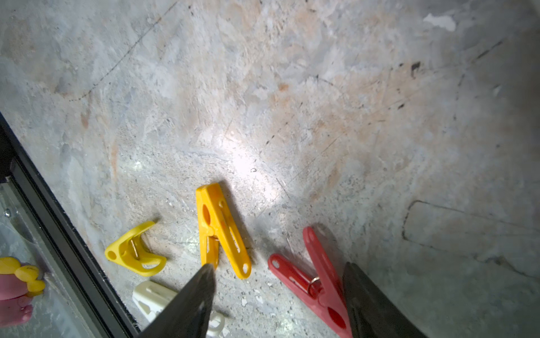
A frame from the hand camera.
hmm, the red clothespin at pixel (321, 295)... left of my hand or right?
right

